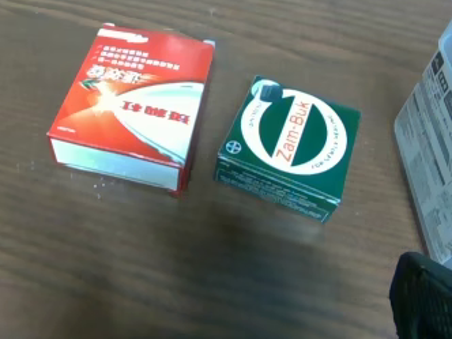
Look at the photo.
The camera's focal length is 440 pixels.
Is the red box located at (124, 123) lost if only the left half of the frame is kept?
no
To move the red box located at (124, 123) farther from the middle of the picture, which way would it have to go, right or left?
left
